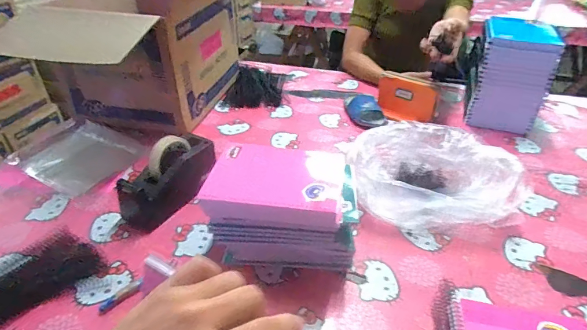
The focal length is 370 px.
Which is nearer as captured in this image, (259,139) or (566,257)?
(566,257)

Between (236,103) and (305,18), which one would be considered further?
(305,18)

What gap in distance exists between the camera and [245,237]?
594 mm

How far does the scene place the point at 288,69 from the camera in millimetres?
1391

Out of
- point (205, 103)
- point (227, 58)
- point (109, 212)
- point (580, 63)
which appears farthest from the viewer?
point (580, 63)

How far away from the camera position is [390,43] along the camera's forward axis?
4.393 ft

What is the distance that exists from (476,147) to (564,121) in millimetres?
517

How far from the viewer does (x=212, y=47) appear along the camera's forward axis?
104.9 centimetres

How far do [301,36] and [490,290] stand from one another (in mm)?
2413

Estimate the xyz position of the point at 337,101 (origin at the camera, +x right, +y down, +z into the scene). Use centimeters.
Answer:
(13.7, -19.9, 116.2)

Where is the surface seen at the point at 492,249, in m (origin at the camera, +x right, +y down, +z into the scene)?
(0.351, 0.149, 0.655)

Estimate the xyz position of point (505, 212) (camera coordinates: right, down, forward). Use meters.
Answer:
(0.372, 0.083, 0.650)

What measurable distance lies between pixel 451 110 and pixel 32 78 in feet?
7.475

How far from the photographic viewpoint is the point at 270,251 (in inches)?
23.80

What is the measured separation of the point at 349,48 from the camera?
52.29 inches

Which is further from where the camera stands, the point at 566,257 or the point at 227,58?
the point at 227,58

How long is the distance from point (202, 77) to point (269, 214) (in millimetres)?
572

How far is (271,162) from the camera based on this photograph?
617 millimetres

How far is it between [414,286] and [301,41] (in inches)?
94.91

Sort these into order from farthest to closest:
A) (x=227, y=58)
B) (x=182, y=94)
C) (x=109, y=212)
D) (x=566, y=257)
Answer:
(x=227, y=58) → (x=182, y=94) → (x=109, y=212) → (x=566, y=257)

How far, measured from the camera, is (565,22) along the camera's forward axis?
7.441 ft

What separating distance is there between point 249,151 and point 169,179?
18.0 cm

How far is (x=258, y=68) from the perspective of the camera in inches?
51.29
